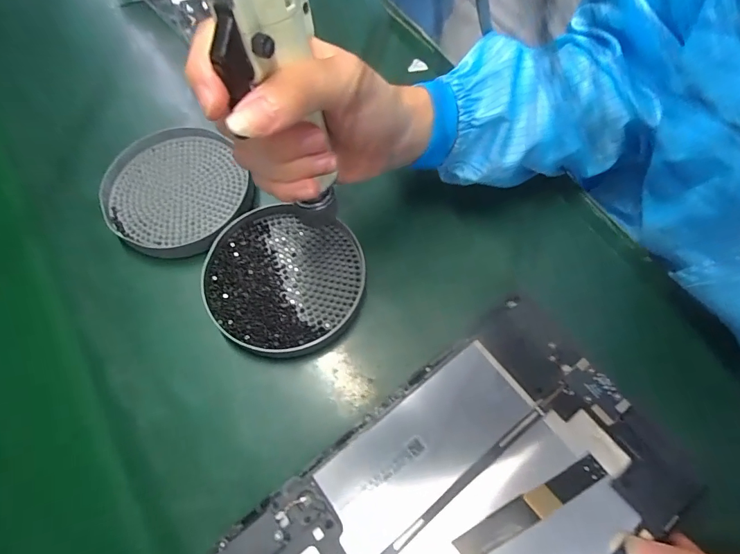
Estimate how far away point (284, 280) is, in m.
0.303
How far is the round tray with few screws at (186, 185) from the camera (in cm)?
34.3
